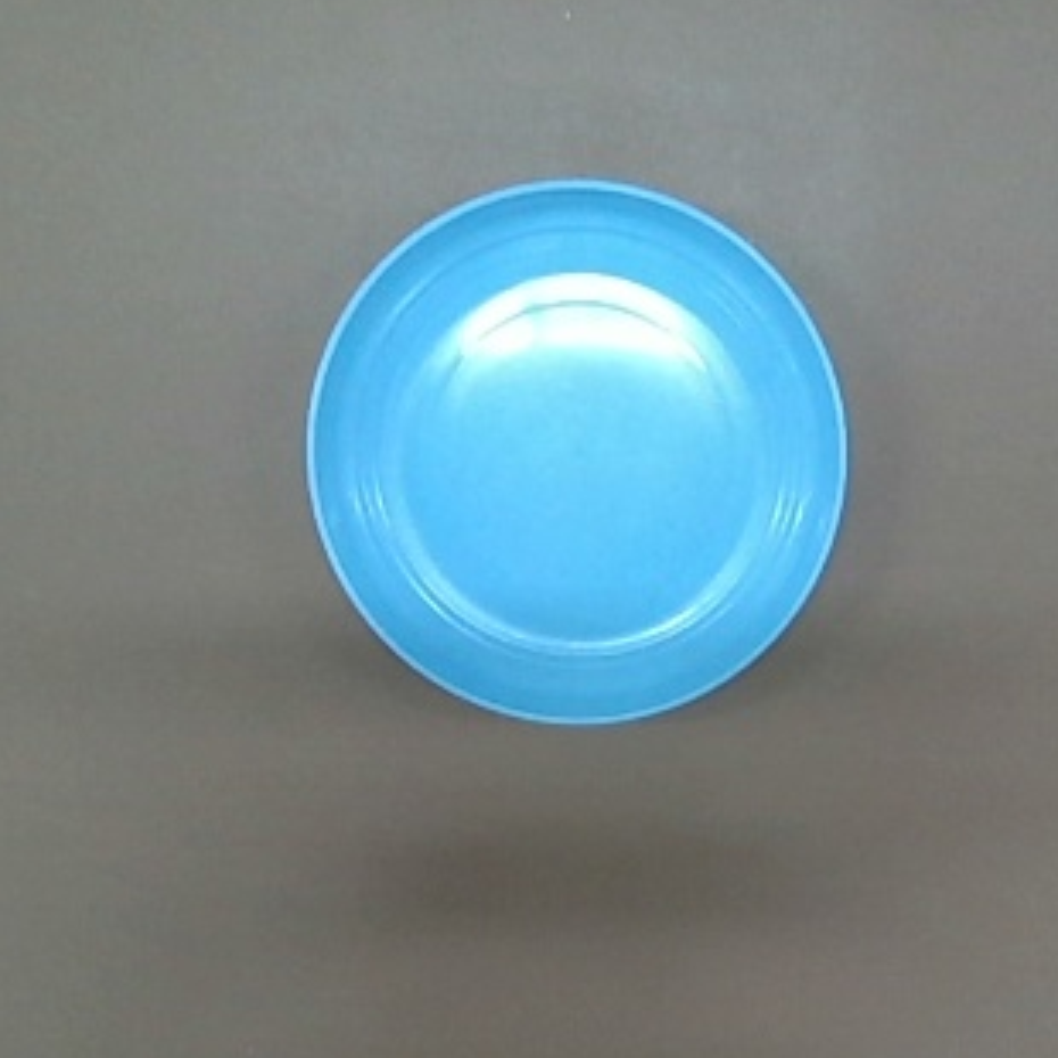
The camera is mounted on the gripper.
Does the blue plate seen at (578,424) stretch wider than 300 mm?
nope
